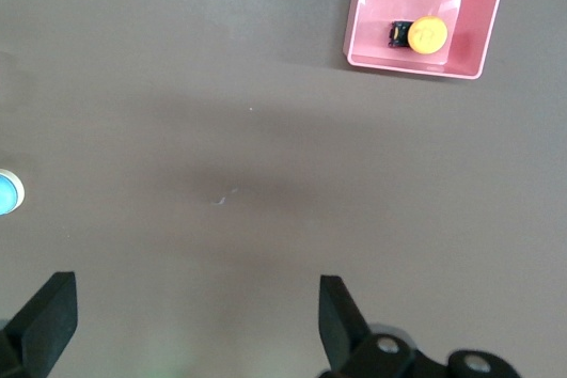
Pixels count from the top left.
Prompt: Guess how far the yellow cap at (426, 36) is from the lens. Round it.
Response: 43 cm.

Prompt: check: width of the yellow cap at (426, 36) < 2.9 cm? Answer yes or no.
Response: No.

